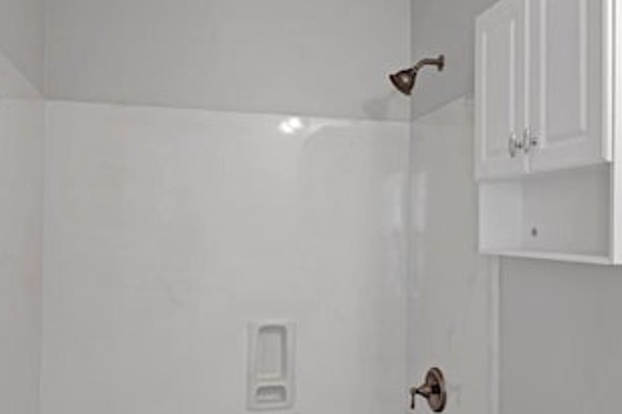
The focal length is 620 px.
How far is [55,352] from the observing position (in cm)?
242

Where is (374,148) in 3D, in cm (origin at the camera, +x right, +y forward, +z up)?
(29, 281, 26)

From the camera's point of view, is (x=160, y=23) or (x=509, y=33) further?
(x=160, y=23)

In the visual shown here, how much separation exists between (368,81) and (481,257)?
1.06m

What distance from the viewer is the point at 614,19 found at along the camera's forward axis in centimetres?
130

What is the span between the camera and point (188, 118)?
261 centimetres

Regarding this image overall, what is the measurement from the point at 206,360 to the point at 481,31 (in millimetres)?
1660

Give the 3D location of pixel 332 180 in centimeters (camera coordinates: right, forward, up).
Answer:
(10, 275, 11)

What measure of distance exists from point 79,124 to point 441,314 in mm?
1610

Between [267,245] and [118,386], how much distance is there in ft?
2.70

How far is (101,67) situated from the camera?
100 inches

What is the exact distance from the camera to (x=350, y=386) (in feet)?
8.89

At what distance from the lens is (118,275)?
2513 mm

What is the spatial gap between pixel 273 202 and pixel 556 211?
1.29m

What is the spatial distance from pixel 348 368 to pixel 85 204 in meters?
1.29

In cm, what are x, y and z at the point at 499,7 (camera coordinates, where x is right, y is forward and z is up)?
(52, 171, 54)

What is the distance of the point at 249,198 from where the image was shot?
2.66 metres

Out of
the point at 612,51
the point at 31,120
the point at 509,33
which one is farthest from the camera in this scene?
the point at 31,120

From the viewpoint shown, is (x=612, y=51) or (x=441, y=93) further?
(x=441, y=93)

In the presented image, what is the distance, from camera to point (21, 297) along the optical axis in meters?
2.09

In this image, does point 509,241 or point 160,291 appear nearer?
point 509,241

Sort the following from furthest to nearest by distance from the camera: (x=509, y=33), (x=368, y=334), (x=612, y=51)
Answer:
(x=368, y=334) → (x=509, y=33) → (x=612, y=51)

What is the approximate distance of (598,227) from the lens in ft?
4.99
